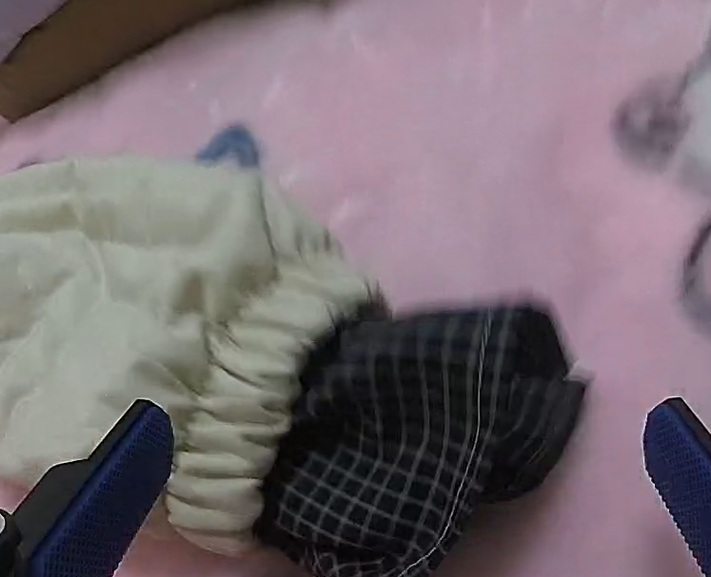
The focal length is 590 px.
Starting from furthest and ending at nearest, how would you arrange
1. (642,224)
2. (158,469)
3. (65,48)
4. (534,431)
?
1. (65,48)
2. (642,224)
3. (534,431)
4. (158,469)

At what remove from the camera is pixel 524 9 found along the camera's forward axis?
0.919ft

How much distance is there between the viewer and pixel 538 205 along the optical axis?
205 mm

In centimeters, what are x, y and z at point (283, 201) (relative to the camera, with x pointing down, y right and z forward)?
(-2.8, -2.3, 18.5)

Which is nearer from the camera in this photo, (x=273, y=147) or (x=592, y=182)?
(x=592, y=182)

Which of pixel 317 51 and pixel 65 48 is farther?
pixel 65 48

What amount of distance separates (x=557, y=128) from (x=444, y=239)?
6.9 centimetres

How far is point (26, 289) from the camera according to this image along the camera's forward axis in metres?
0.195

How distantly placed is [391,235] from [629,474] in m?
0.125

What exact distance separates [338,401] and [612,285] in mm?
98

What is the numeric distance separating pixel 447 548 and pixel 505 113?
184 millimetres

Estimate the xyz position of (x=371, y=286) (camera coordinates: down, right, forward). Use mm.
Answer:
(-1, 4, 162)

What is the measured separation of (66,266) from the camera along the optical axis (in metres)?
0.199

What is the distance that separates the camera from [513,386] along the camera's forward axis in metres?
0.132

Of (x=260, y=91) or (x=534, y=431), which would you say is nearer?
(x=534, y=431)

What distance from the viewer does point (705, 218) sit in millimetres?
174

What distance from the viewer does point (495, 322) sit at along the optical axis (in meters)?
0.131

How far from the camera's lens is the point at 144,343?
0.153 meters

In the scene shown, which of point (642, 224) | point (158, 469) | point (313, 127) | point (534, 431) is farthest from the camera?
point (313, 127)

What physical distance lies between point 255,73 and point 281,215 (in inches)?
7.59

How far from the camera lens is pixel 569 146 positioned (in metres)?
0.216

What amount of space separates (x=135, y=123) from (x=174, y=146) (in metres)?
0.063

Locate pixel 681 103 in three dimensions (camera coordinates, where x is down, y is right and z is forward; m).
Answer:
(-0.076, 0.134, 0.206)
